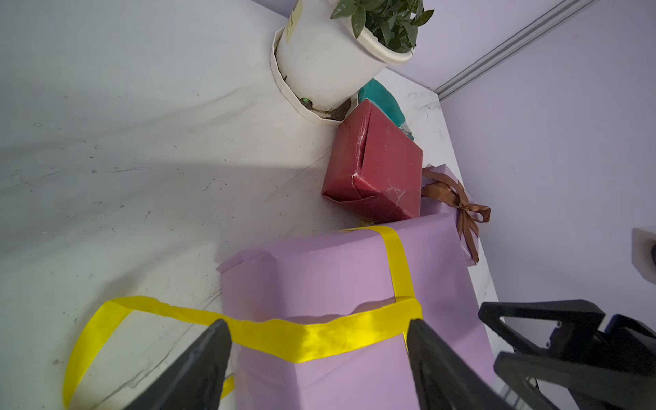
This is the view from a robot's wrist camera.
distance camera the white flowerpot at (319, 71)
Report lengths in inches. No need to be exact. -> 12in
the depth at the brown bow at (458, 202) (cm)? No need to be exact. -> 40cm
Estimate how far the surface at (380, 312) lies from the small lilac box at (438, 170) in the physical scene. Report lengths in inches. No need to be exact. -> 13in
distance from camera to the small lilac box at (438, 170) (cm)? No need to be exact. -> 43cm
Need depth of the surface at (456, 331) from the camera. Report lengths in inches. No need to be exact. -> 8in
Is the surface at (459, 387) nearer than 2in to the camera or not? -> nope
